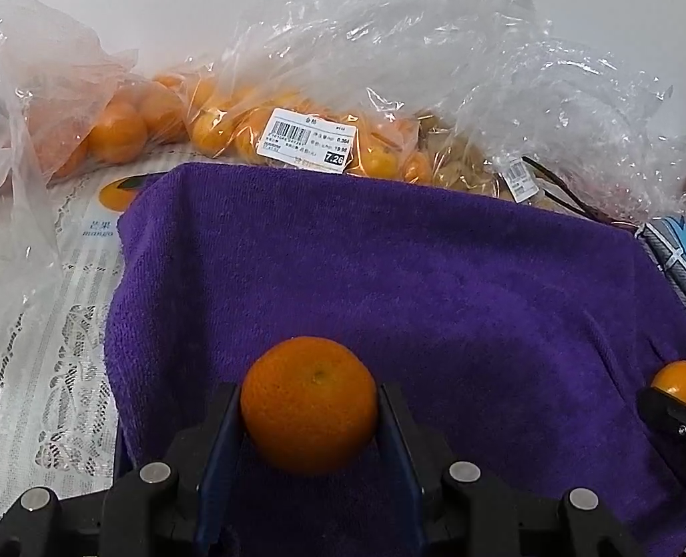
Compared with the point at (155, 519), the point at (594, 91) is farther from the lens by 262 millimeters.
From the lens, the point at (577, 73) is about 310 millimeters away.
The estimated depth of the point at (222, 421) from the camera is 92 millimeters.
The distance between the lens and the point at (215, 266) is 169 millimeters.
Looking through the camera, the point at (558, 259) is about 246 millimeters away.
